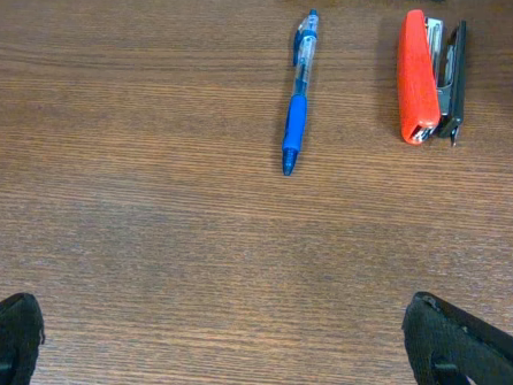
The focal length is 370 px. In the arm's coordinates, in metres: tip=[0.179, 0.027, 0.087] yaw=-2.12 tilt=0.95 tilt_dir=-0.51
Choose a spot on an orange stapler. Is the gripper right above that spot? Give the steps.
Orange stapler: at (429, 87)
Spot straight below the gripper: (236, 344)
Offset right in the image: about 0.118 m
Offset up in the image: about 0.142 m
Image right, in the arm's axes = (cos(yaw), sin(yaw)) = (cos(-2.12), sin(-2.12)) = (-0.522, -0.853)
Image up, in the arm's axes = (-sin(yaw), cos(yaw)) = (0.853, -0.522)
Move = offset right * image right + offset up * image up = 0.118 * (-0.522, -0.853) + 0.142 * (0.853, -0.522) = (0.060, -0.175) m
Goal = tip + move = (0.179, 0.027) + (0.060, -0.175) = (0.239, -0.148) m
Length of the move = sqrt(0.060^2 + (-0.175)^2) = 0.185 m
Lined up (within 0.02 m)? 0.185 >= 0.02, so no
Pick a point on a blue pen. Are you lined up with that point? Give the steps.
Blue pen: at (304, 41)
Spot straight below the gripper: (236, 344)
Offset right in the image: about 0.049 m
Offset up in the image: about 0.199 m
Image right, in the arm's axes = (cos(yaw), sin(yaw)) = (cos(-2.12), sin(-2.12)) = (-0.522, -0.853)
Image up, in the arm's axes = (-sin(yaw), cos(yaw)) = (0.853, -0.522)
Move = offset right * image right + offset up * image up = 0.049 * (-0.522, -0.853) + 0.199 * (0.853, -0.522) = (0.144, -0.146) m
Goal = tip + move = (0.179, 0.027) + (0.144, -0.146) = (0.323, -0.119) m
Length of the move = sqrt(0.144^2 + (-0.146)^2) = 0.205 m
Lined up (within 0.02 m)? 0.205 >= 0.02, so no
